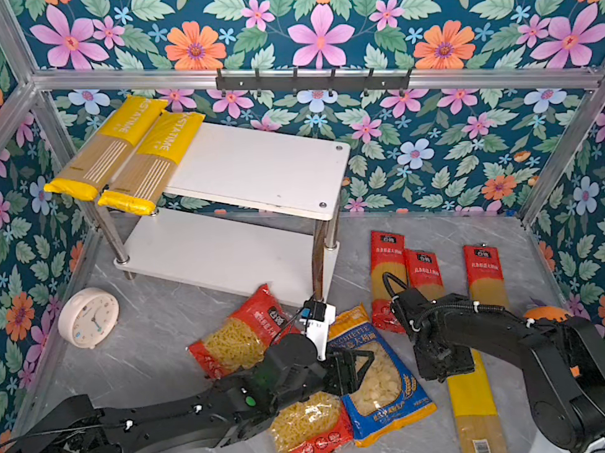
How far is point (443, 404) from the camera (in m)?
0.899
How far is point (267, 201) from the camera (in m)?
0.769
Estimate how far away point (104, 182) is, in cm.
79.1
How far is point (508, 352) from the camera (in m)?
0.576
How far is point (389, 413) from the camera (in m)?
0.862
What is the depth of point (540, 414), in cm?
52.4
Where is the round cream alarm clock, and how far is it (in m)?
(87, 317), 0.937 m
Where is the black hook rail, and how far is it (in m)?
(257, 82), 0.942 m
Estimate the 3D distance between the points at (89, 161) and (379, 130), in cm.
64.2
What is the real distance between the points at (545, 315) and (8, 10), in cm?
119.5
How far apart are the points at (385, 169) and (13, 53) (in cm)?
85.3
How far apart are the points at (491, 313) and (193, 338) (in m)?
0.620
